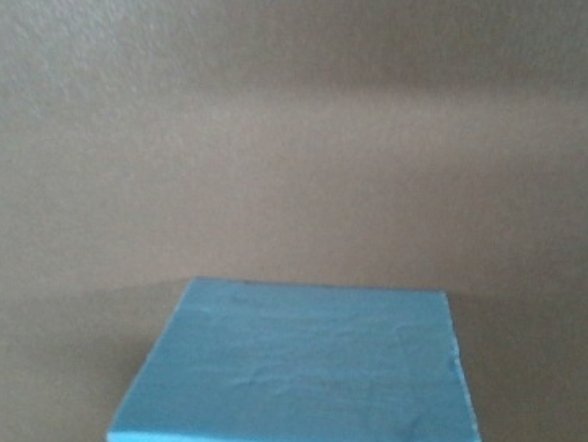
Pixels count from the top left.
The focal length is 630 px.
Which is nearer to us in this shot, the blue block at column 298, row 398 or the surface at column 287, row 64? Tell me briefly. Closer: the blue block at column 298, row 398
Which is nearer to us in this shot, the surface at column 364, row 423 or the surface at column 48, row 253? Tell me briefly. Closer: the surface at column 364, row 423
Which is nearer to us in this shot, the surface at column 179, row 371 or the surface at column 443, row 240? Tell me briefly. Closer: the surface at column 179, row 371
Which is nearer to us in this shot, the surface at column 157, row 23 or the surface at column 258, row 395? Tell me briefly. Closer: the surface at column 258, row 395
need distance the blue block at column 298, row 398 to the surface at column 287, row 64
Answer in a sentence. It's about 6.8 centimetres.
The surface at column 443, row 240 from the surface at column 258, row 395, distance? Tell me briefly. Around 5.7 centimetres, point to point.
